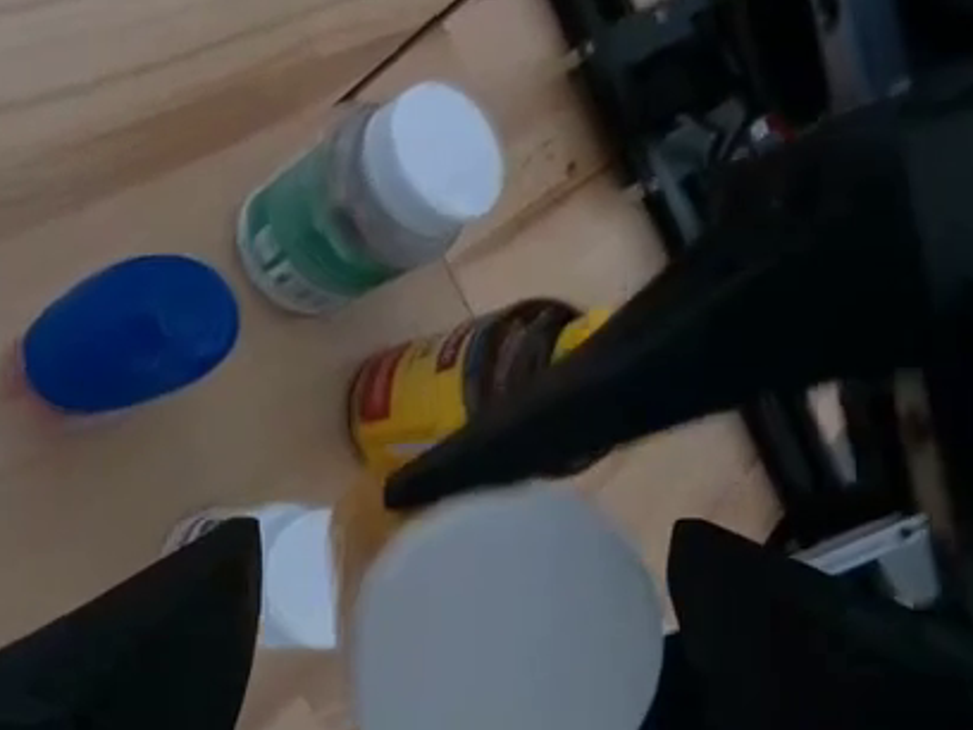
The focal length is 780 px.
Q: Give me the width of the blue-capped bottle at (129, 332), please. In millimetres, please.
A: 38 mm
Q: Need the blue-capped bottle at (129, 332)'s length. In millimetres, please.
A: 64 mm
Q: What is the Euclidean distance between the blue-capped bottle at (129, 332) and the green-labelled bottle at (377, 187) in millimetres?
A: 98 mm
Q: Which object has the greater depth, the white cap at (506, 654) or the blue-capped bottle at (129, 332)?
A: the blue-capped bottle
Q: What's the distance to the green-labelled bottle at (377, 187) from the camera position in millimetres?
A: 260 mm
